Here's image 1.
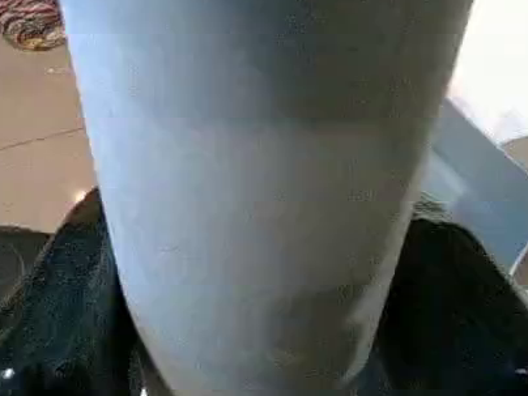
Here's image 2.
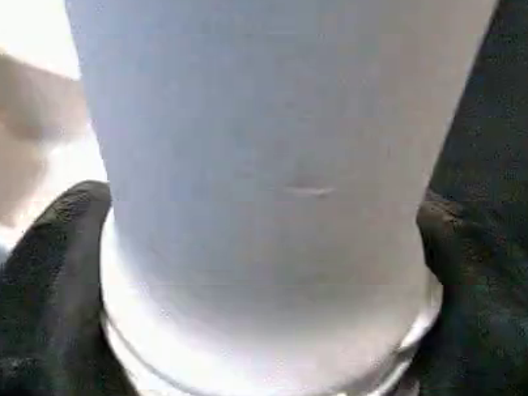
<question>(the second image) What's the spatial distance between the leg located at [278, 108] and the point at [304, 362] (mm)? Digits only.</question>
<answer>43</answer>
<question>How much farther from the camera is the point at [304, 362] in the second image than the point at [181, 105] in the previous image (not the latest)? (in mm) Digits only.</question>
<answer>29</answer>
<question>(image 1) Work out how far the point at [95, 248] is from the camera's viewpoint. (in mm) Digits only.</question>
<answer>75</answer>
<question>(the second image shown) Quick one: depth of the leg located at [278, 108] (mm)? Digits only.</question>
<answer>48</answer>
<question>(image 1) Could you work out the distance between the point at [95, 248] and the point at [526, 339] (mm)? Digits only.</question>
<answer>57</answer>
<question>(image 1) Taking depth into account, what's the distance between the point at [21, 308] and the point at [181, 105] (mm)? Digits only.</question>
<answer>37</answer>
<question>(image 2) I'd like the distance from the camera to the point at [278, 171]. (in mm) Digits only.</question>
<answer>53</answer>
